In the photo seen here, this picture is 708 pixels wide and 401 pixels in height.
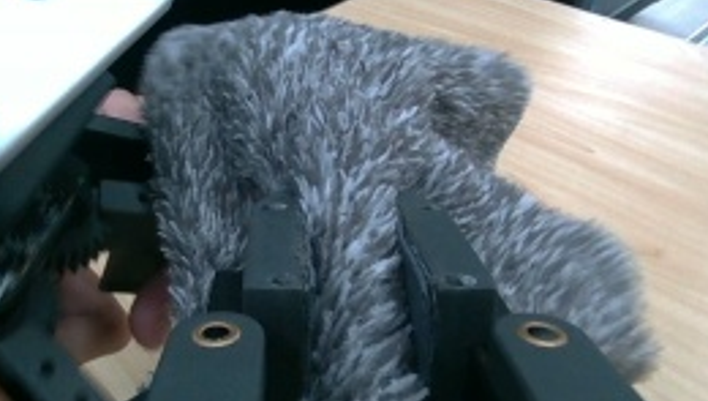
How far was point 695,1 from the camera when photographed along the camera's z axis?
193.5cm

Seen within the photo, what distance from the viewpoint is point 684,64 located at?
494 millimetres

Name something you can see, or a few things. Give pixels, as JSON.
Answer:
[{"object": "fabric", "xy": [360, 165]}]

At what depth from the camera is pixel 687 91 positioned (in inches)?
18.24

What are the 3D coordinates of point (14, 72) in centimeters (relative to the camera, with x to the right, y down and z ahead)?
(-5.0, -1.9, 8.2)

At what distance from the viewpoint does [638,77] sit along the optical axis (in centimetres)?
48.0

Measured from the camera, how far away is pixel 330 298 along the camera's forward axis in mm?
85

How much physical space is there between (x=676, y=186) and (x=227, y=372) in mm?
387

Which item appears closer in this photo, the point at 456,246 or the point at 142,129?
the point at 456,246

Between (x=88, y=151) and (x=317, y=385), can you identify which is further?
(x=88, y=151)

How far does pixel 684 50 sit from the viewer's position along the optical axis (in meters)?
0.51

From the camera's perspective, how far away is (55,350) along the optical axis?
0.12m

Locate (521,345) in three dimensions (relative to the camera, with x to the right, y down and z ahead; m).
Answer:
(0.019, 0.017, 0.071)

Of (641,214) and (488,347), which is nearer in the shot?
(488,347)

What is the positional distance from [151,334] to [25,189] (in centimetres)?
8.3

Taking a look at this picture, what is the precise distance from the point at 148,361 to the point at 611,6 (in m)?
1.80

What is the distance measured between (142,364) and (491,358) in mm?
258

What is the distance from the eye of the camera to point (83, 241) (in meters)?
0.14
